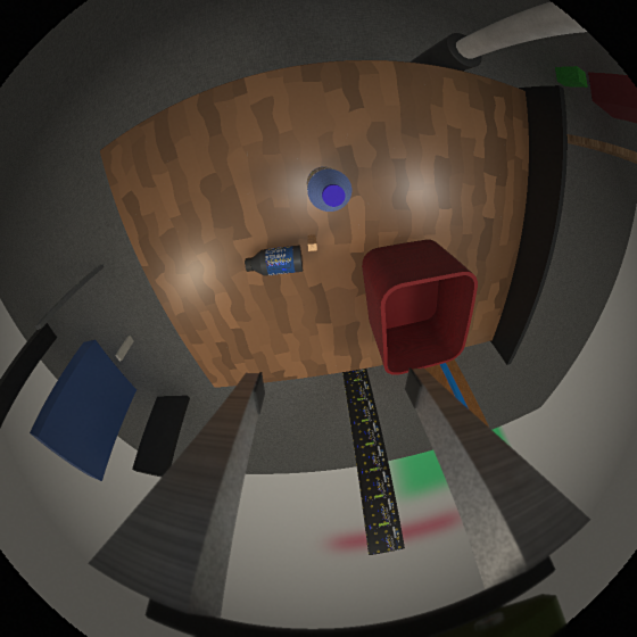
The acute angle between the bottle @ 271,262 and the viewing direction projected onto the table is 90°.
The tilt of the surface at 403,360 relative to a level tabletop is 90°.
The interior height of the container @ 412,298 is 15.6 cm.
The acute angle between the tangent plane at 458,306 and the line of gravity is 0°.
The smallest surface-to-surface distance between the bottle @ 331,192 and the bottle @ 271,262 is 10.2 cm.
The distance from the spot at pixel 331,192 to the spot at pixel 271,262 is 22.2 cm.
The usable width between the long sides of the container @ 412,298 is 18.8 cm.
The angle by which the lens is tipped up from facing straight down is 38°.
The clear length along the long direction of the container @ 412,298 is 23.2 cm.
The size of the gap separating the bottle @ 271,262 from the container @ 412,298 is 13.5 cm.
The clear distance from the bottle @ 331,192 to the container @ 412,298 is 14.9 cm.
